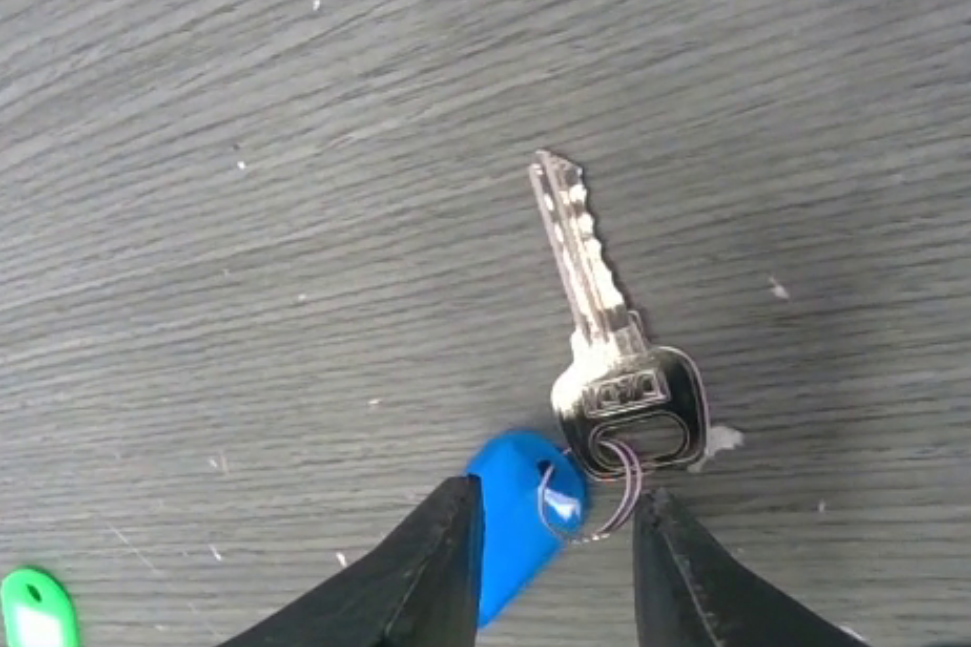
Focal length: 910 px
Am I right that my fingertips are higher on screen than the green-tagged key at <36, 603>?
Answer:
Yes
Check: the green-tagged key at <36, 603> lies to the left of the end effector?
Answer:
Yes
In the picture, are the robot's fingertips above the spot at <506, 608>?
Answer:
Yes
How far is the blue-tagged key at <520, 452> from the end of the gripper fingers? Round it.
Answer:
0.01 meters
